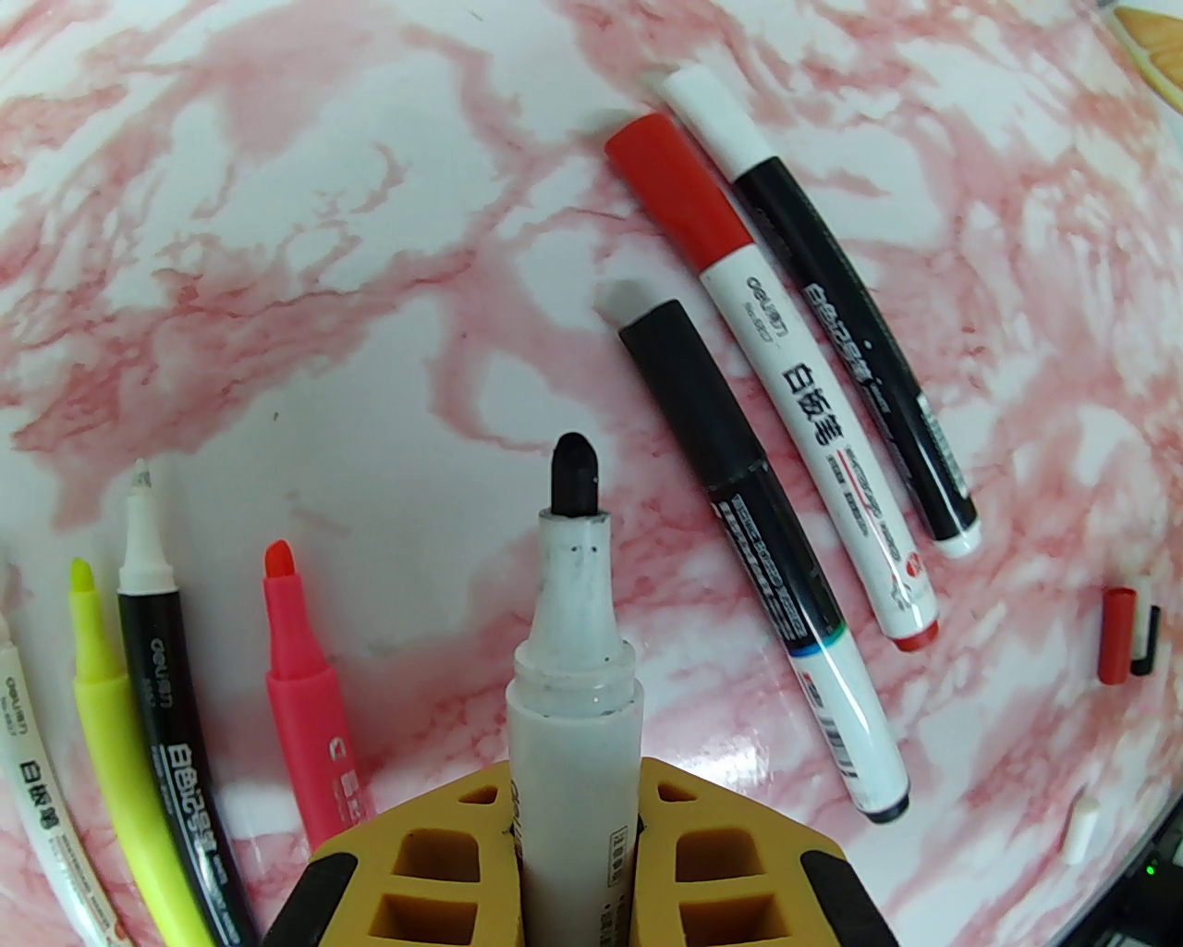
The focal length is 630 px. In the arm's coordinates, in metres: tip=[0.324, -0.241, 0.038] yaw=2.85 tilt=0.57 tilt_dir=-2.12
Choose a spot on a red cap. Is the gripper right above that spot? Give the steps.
Red cap: pixel (654, 155)
Spot straight below the gripper: (541, 764)
Offset right in the picture ≈ 0.028 m
Offset up in the picture ≈ 0.118 m
Picture right, in the arm's axes = (cos(yaw), sin(yaw)) = (cos(2.85), sin(2.85)) = (-0.958, 0.287)
Picture up, in the arm's axes = (-sin(yaw), cos(yaw)) = (-0.287, -0.958)
Move = offset right · picture right + offset up · picture up = 0.028 · (-0.958, 0.287) + 0.118 · (-0.287, -0.958) = (-0.061, -0.105) m
Target = tip + move = (0.324, -0.241) + (-0.061, -0.105) = (0.263, -0.346) m
Length of the move = √((-0.061)² + (-0.105)²) = 0.121 m
Lined up (within 0.02 m)? 0.121 ≥ 0.02, so no
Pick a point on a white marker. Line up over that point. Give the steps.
White marker: pixel (573, 695)
Spot straight below the gripper: (541, 764)
Offset right in the picture ≈ -0.002 m
Offset up in the picture ≈ 0.021 m
Picture right, in the arm's axes = (cos(yaw), sin(yaw)) = (cos(2.85), sin(2.85)) = (-0.958, 0.287)
Picture up, in the arm's axes = (-sin(yaw), cos(yaw)) = (-0.287, -0.958)
Move = offset right · picture right + offset up · picture up = -0.002 · (-0.958, 0.287) + 0.021 · (-0.287, -0.958) = (-0.004, -0.021) m
Target = tip + move = (0.324, -0.241) + (-0.004, -0.021) = (0.320, -0.262) m
Length of the move = √((-0.004)² + (-0.021)²) = 0.021 m
Lined up before moving (within 0.02 m)? 0.021 ≥ 0.02, so no
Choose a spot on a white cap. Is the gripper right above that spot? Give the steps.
White cap: pixel (700, 100)
Spot straight below the gripper: (541, 764)
Offset right in the picture ≈ 0.041 m
Offset up in the picture ≈ 0.139 m
Picture right, in the arm's axes = (cos(yaw), sin(yaw)) = (cos(2.85), sin(2.85)) = (-0.958, 0.287)
Picture up, in the arm's axes = (-sin(yaw), cos(yaw)) = (-0.287, -0.958)
Move = offset right · picture right + offset up · picture up = 0.041 · (-0.958, 0.287) + 0.139 · (-0.287, -0.958) = (-0.079, -0.121) m
Target = tip + move = (0.324, -0.241) + (-0.079, -0.121) = (0.245, -0.362) m
Length of the move = √((-0.079)² + (-0.121)²) = 0.145 m
Lined up (within 0.02 m)? 0.145 ≥ 0.02, so no
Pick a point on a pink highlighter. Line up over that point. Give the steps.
Pink highlighter: pixel (301, 682)
Spot straight below the gripper: (541, 764)
Offset right in the picture ≈ -0.043 m
Offset up in the picture ≈ 0.007 m
Picture right, in the arm's axes = (cos(yaw), sin(yaw)) = (cos(2.85), sin(2.85)) = (-0.958, 0.287)
Picture up, in the arm's axes = (-sin(yaw), cos(yaw)) = (-0.287, -0.958)
Move = offset right · picture right + offset up · picture up = -0.043 · (-0.958, 0.287) + 0.007 · (-0.287, -0.958) = (0.039, -0.019) m
Target = tip + move = (0.324, -0.241) + (0.039, -0.019) = (0.363, -0.260) m
Length of the move = √(0.039² + (-0.019)²) = 0.043 m
Lined up before moving (within 0.02 m)? 0.043 ≥ 0.02, so no
